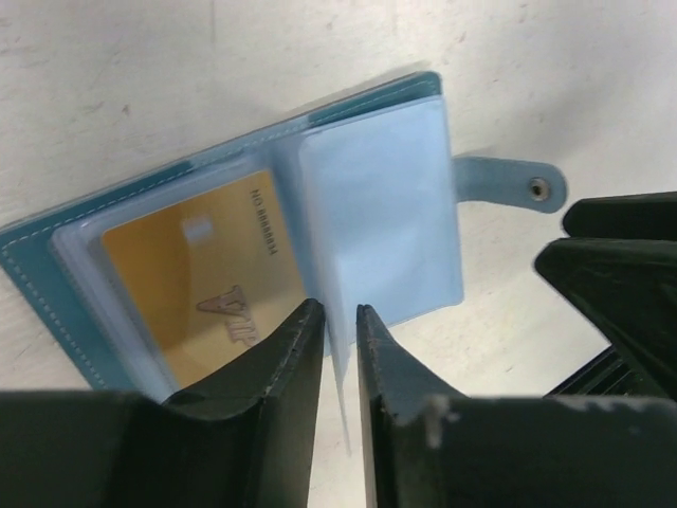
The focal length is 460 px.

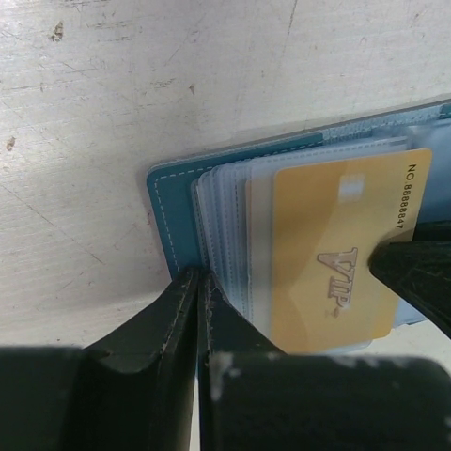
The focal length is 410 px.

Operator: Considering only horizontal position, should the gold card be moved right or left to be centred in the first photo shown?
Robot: right
